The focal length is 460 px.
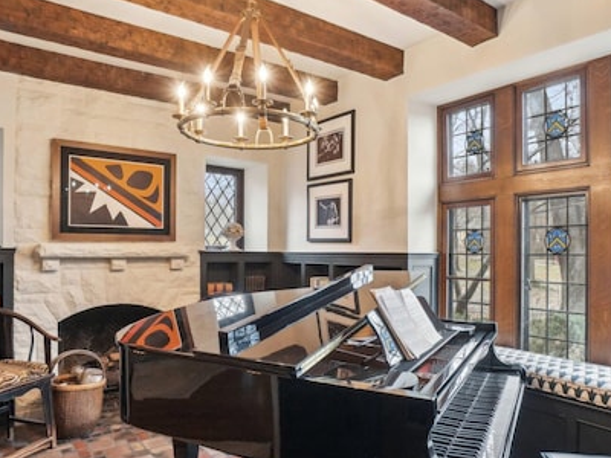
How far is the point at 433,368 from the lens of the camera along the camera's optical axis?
179 centimetres

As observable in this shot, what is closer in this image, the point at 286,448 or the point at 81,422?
the point at 286,448

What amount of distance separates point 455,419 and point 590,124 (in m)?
2.14

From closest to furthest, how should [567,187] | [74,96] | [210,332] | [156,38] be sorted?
[210,332]
[567,187]
[156,38]
[74,96]

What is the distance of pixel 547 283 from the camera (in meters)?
3.05

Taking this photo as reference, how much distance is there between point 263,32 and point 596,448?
311 centimetres

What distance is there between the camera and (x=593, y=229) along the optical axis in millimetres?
2782

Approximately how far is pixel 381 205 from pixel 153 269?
7.19 feet

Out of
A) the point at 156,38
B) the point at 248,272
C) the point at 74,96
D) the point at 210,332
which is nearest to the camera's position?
the point at 210,332

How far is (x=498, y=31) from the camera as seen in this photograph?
3.05 metres

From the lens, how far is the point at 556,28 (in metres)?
2.75

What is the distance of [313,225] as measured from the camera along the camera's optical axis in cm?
457

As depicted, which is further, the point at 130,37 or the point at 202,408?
the point at 130,37

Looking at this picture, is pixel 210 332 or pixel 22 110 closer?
pixel 210 332

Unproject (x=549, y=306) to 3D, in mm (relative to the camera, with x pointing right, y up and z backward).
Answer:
(1657, -527, -3024)

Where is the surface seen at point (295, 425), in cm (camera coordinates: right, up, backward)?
(-3, -63, -144)

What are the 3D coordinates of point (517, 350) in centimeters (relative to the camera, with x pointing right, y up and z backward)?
(147, -84, -307)

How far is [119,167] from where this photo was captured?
167 inches

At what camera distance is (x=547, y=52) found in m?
2.82

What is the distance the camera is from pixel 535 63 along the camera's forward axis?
117 inches

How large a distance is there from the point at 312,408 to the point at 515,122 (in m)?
2.70

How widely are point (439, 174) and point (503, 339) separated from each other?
4.62 feet

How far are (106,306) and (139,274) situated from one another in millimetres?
437
